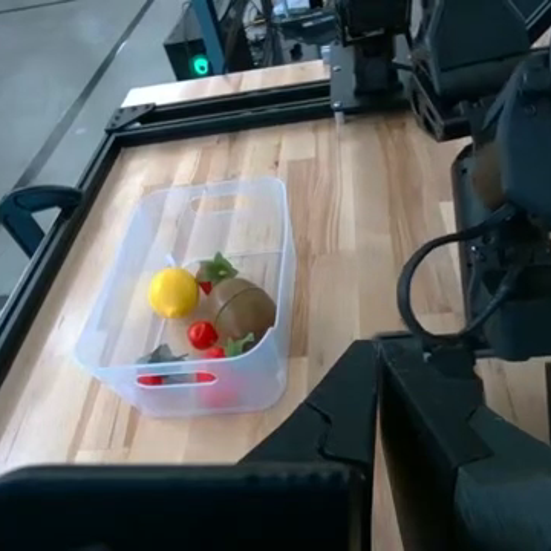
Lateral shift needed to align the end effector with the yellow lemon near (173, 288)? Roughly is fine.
Left: 0.15 m.
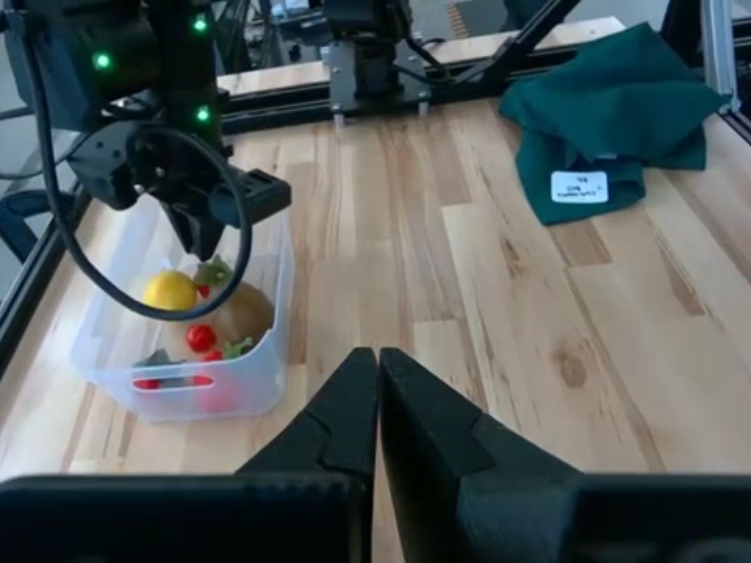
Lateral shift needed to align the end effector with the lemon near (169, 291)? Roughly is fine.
Left: 0.14 m.
